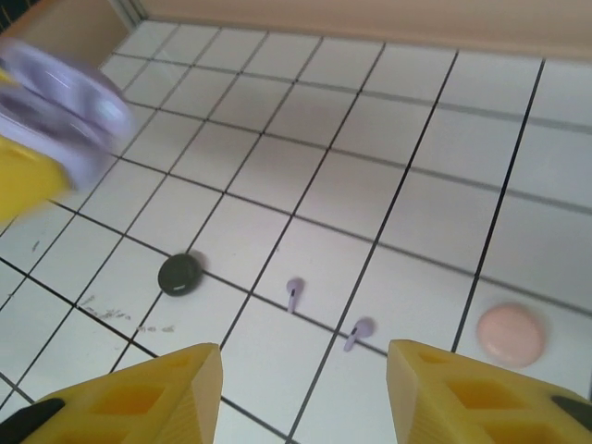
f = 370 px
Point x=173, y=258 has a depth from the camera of 411 millimeters.
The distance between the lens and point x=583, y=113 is 393 millimeters.
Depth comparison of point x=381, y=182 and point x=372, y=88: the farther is point x=372, y=88.
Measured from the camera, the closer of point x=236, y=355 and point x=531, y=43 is point x=236, y=355.
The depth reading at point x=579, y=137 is 381 millimeters.
